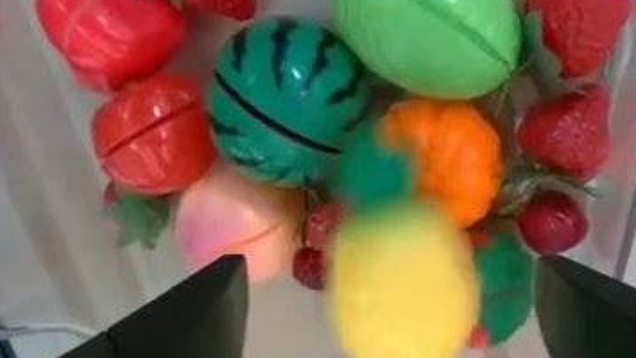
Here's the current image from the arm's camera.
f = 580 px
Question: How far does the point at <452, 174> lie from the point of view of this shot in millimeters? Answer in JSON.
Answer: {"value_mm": 198}

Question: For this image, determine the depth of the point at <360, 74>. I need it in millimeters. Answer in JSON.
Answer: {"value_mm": 211}

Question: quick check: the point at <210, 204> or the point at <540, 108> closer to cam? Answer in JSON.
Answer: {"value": "point at <540, 108>"}

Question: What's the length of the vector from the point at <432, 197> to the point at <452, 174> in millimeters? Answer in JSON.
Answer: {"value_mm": 10}

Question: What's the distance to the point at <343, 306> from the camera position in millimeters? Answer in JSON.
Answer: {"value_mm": 179}

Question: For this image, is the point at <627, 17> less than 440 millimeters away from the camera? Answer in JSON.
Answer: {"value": true}

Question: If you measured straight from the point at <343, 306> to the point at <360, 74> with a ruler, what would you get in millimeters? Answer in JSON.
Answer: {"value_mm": 84}

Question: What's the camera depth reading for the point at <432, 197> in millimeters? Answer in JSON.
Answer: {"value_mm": 200}

